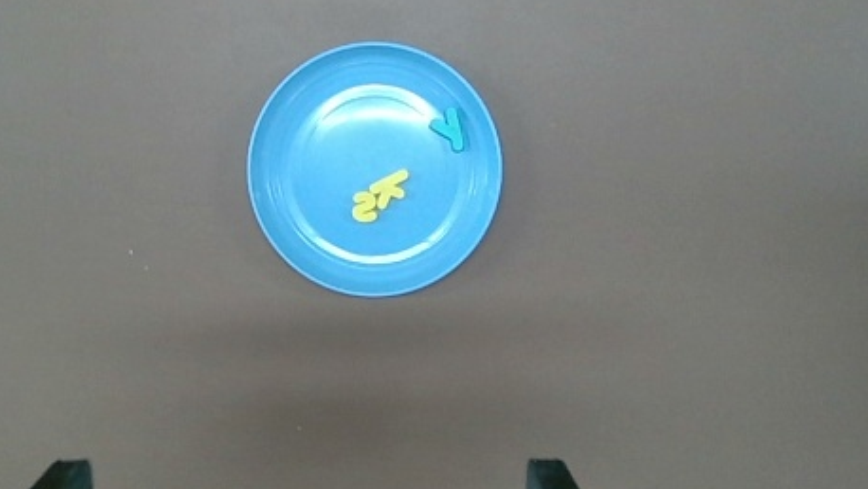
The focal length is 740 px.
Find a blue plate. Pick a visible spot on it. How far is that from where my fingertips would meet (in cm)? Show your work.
Where the fingertips would meet: at (312, 475), depth ≈ 16.4 cm
Blue plate: at (376, 165), depth ≈ 59.0 cm
Ahead = object depth - fingertip depth = 59.0 - 16.4 = 42.6 cm
Right of the fingertips ≈ 2.5 cm
Down from the fingertips ≈ -8.8 cm
Total distance = sqrt(ahead^2 + right^2 + down^2) = sqrt(42.6^2 + 2.5^2 + (-8.8)^2) = 43.6 cm
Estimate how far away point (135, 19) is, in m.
0.594
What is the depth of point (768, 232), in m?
0.587
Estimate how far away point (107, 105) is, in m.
0.600
